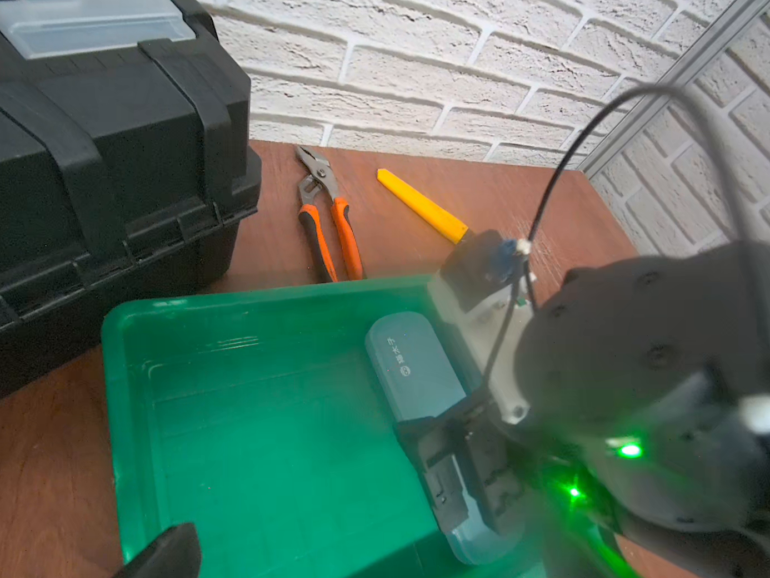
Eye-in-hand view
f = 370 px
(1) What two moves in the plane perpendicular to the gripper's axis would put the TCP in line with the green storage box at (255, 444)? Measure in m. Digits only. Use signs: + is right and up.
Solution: (-0.091, -0.117)
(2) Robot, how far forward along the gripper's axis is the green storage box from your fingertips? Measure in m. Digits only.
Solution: 0.152
